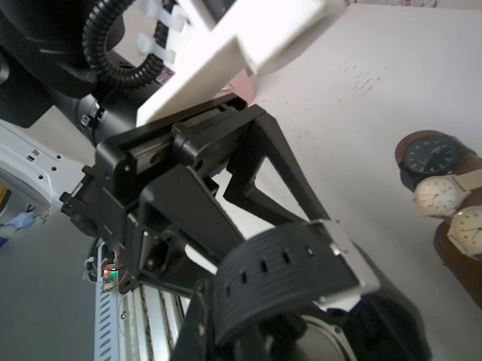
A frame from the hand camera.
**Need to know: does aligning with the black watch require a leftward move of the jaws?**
No

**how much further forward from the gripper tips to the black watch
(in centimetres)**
Roughly 14.4cm

